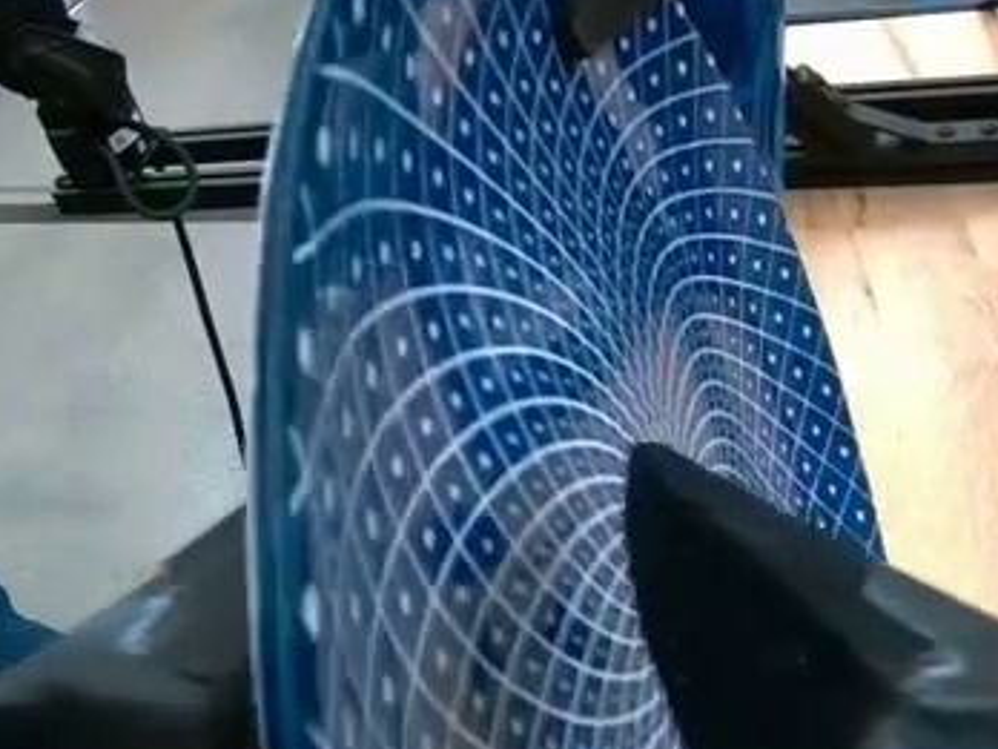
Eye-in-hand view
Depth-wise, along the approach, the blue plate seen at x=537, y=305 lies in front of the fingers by 29 millimetres.
